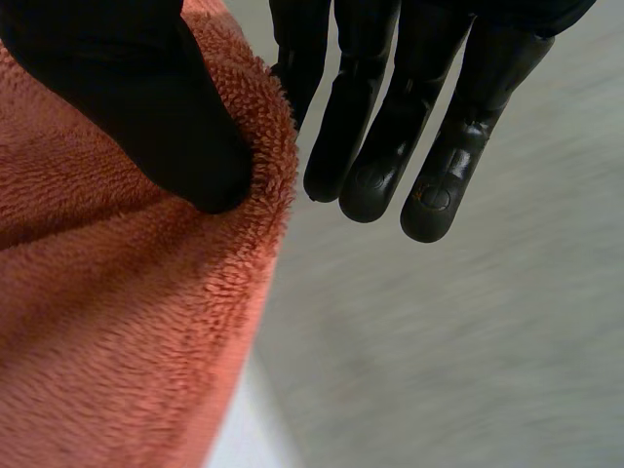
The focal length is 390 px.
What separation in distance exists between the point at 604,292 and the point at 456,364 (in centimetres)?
19.6

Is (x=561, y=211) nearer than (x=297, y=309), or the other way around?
(x=561, y=211)

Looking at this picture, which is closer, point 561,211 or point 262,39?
point 561,211

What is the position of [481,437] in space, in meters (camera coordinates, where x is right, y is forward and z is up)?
(0.226, 0.499, -0.271)

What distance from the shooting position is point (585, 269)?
46.1 centimetres

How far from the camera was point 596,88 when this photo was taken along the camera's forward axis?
1.493 feet

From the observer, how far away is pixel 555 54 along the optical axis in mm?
469

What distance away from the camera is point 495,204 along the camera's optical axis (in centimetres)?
49.1

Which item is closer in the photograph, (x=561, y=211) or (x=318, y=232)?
(x=561, y=211)

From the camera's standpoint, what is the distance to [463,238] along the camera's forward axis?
0.504 m

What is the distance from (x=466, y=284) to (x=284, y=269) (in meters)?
0.257

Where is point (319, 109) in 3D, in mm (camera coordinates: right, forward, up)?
(16, 562, 177)

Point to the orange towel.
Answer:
[127, 332]

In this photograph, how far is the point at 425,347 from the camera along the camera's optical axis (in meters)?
0.520

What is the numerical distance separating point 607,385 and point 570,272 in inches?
5.50

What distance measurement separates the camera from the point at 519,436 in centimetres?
48.5

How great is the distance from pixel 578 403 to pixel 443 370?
0.520ft

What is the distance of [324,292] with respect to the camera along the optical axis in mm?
564
